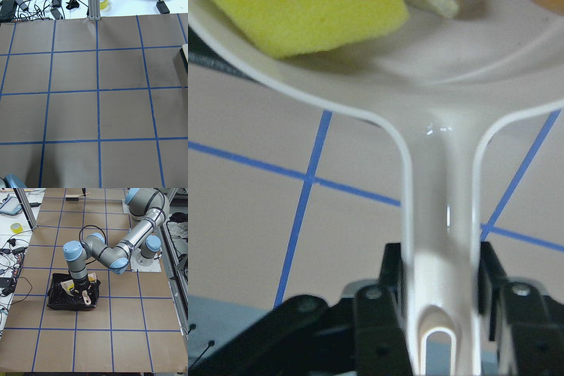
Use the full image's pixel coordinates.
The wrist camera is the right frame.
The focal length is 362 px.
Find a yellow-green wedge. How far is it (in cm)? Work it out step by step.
Pixel: (312, 24)
Edges: (239, 29), (397, 29)
Size in pixels = 397 − 239 = 158 px
Real size ≈ 6.8 cm
Depth = focal length × real size ÷ size in pixels = 362 × 6.8 ÷ 158 = 15.6 cm
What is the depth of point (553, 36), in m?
0.168
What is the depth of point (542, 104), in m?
0.142
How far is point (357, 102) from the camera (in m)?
0.147
